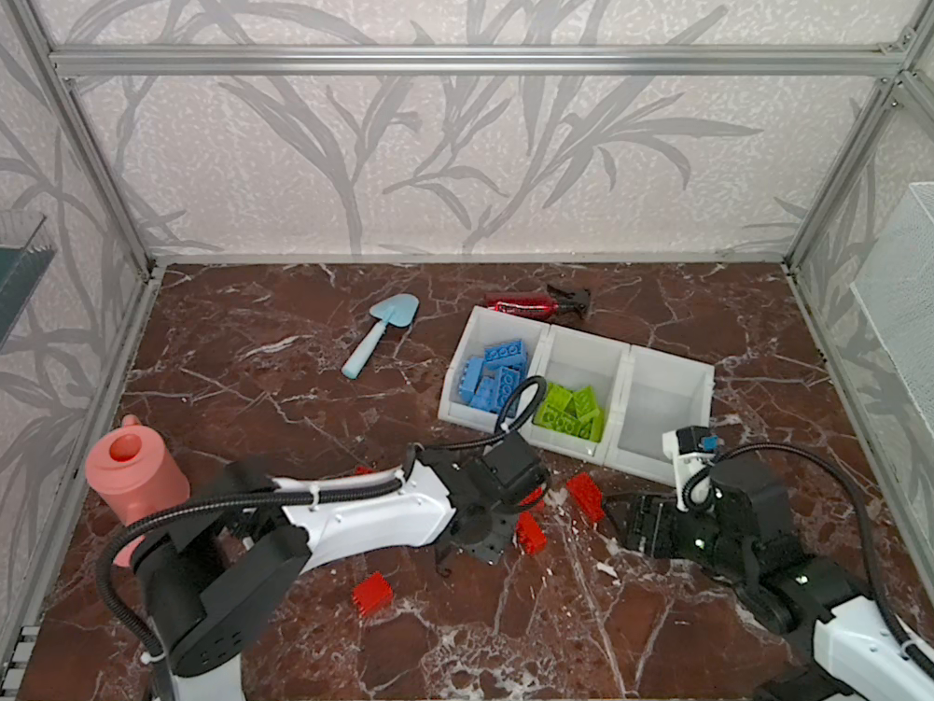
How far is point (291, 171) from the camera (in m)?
1.131
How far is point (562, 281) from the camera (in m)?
1.205
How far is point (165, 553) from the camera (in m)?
0.491
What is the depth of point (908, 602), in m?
0.856
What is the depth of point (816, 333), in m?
1.177
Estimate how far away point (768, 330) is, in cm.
113.9
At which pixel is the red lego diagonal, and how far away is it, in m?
(585, 490), 0.928 m
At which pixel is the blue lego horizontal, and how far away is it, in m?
(514, 353), 1.043 m
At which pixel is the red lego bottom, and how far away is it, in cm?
(373, 594), 84.0 cm
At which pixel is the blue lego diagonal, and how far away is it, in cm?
(469, 375), 104.2 cm
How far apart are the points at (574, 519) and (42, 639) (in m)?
0.679
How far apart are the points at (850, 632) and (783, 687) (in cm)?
16.0
